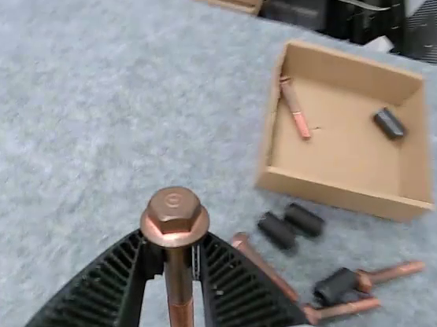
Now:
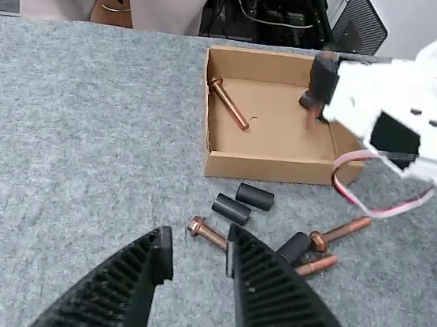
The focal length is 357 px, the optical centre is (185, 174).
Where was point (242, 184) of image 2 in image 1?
[292, 204]
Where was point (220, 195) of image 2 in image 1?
[267, 213]
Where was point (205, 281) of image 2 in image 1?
hidden
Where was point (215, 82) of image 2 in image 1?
[284, 82]
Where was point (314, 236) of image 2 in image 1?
[359, 274]
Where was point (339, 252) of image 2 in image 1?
[383, 295]
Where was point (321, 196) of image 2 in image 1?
[376, 229]
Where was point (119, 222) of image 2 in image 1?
hidden
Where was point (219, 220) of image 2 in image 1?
[261, 239]
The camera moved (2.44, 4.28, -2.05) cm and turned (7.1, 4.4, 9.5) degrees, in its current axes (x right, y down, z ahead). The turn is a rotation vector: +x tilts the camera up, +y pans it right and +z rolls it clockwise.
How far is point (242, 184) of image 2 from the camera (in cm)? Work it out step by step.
In image 1: (292, 204)
Lens distortion: small
Without the rotation = (292, 204) rotated by (-7.1, -4.4, -9.5) degrees = (271, 232)
Shift in y = 232 - 184 = 48 px
Pixels from centre = 232 - 174 = 58 px
Depth = (focal length × move down - pixels from centre × move ahead) / shift = (357 × 4.28 - 58 × (-2.05)) / 48 = (1527.96 - (-118.9)) / 48 = 1646.86 / 48 = 34.3 cm
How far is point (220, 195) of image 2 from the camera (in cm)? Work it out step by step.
In image 1: (267, 213)
Lens distortion: small
Without the rotation = (267, 213) rotated by (-7.1, -4.4, -9.5) degrees = (249, 245)
Shift in y = 245 - 195 = 50 px
Pixels from centre = 245 - 174 = 71 px
Depth = (focal length × move down - pixels from centre × move ahead) / shift = (357 × 4.28 - 71 × (-2.05)) / 50 = (1527.96 - (-145.55)) / 50 = 1673.51 / 50 = 33.5 cm
